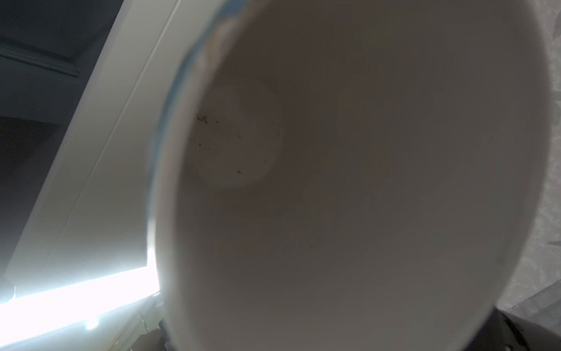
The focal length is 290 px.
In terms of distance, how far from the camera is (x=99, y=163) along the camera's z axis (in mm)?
1783

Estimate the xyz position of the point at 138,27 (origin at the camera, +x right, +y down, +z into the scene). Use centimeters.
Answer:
(-72.7, -70.5, 139.6)

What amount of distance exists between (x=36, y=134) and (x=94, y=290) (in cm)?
162.6

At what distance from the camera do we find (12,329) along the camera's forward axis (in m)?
0.465

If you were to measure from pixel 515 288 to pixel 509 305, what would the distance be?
3.2 centimetres

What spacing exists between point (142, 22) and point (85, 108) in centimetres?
54.7

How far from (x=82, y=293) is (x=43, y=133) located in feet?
5.339

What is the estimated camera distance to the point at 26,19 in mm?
1462

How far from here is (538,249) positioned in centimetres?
56.1

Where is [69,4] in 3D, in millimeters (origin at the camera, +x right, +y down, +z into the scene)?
(-1234, -934, 1560)

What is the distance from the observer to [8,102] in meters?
1.522

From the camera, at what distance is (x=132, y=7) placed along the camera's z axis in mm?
1319

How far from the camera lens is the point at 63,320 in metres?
0.534

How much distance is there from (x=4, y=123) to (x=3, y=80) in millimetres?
250

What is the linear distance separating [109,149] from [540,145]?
6.705ft

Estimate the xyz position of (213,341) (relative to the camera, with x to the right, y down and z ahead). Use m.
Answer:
(-0.012, 0.027, 0.051)

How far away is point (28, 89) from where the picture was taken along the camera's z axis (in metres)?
1.545

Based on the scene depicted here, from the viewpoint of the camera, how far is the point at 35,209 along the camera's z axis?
68.27 inches
